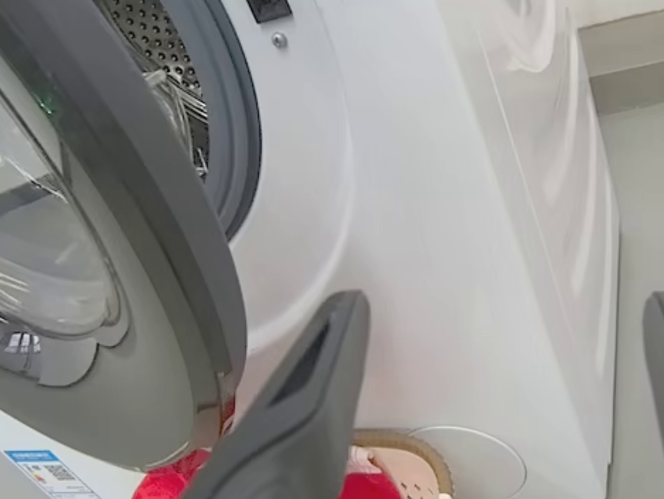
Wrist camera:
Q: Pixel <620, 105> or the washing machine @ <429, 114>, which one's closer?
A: washing machine @ <429, 114>
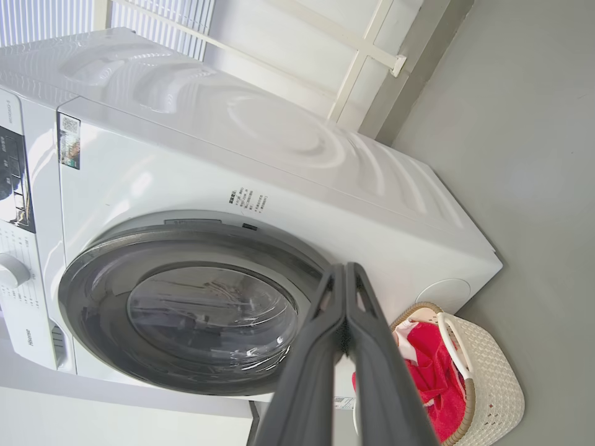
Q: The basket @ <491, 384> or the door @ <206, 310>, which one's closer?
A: basket
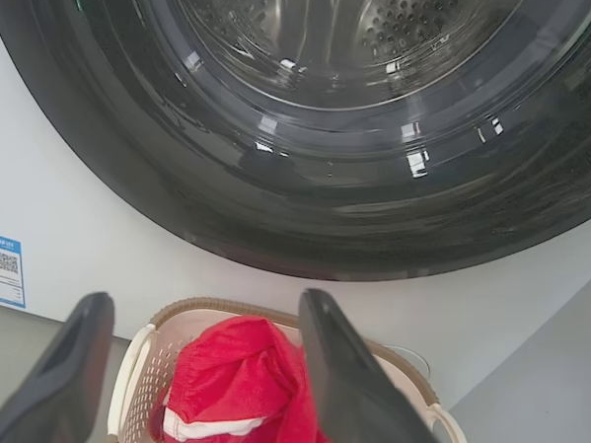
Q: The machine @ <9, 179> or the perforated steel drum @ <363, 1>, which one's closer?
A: perforated steel drum
